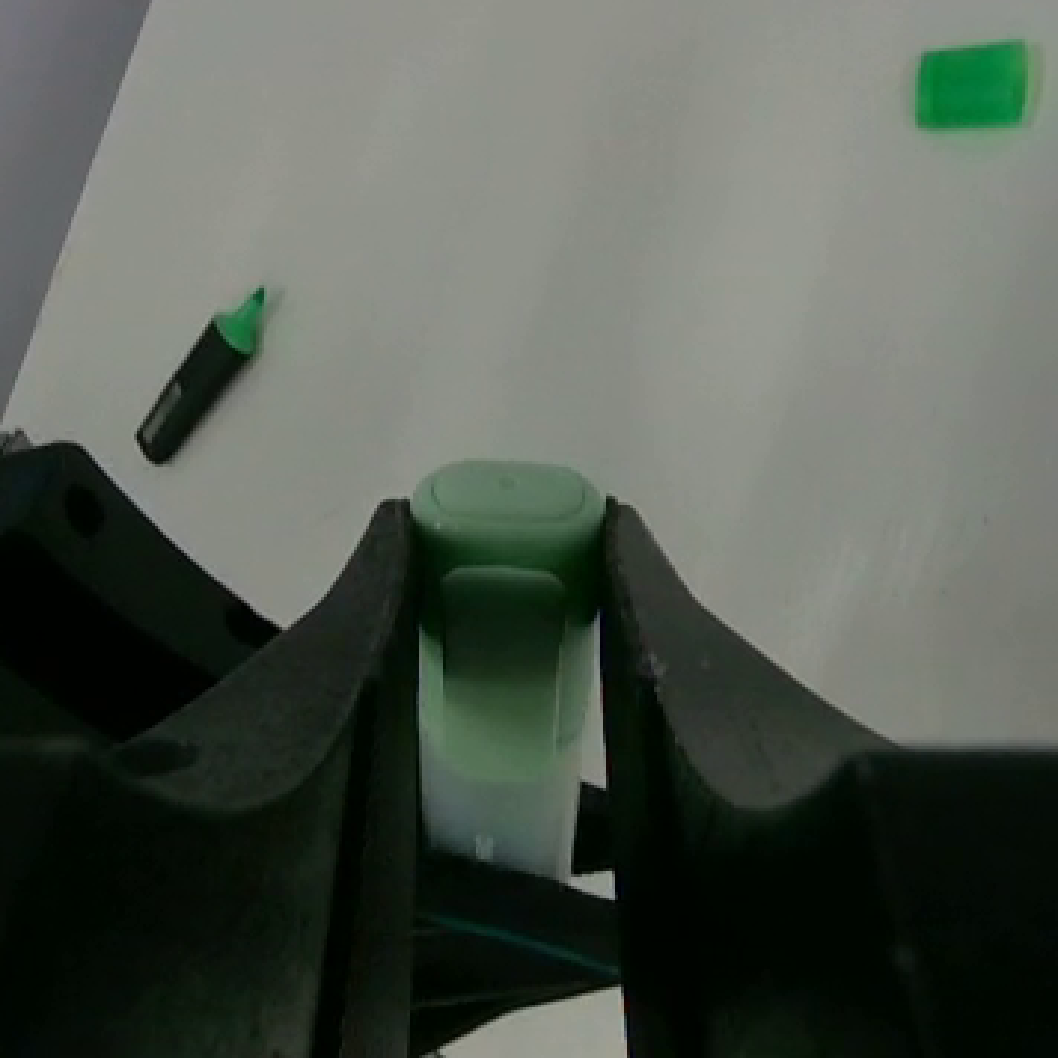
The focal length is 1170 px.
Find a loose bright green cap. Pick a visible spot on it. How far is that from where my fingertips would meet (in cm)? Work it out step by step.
Where the fingertips would meet: at (514, 537), depth ~ 14.9 cm
Loose bright green cap: at (973, 84), depth ~ 35.6 cm
Ahead = object depth - fingertip depth = 35.6 - 14.9 = 20.7 cm
Right of the fingertips ~ 13.8 cm
Down from the fingertips ~ -11.0 cm
Distance = sqrt(ahead**2 + right**2 + down**2) = sqrt(20.7**2 + 13.8**2 + (-11.0)**2) = 27.2 cm
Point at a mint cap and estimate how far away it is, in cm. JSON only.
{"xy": [512, 515], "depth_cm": 13.4}
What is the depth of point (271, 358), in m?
0.52
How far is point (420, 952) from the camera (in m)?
0.17
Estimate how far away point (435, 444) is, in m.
0.46
